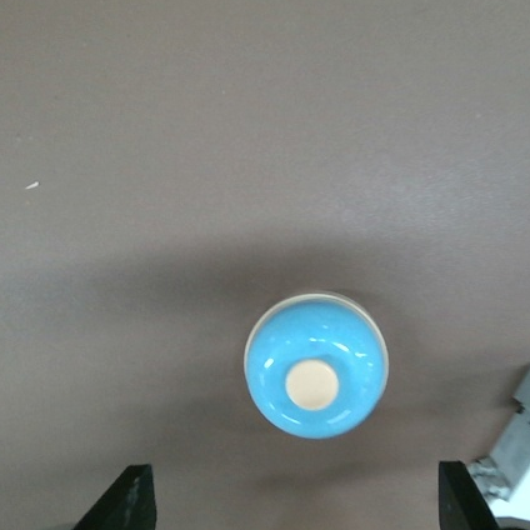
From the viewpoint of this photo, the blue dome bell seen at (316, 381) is 18.4 centimetres away.
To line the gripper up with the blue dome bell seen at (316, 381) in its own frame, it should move 0.7 centimetres to the right and 2.4 centimetres up.
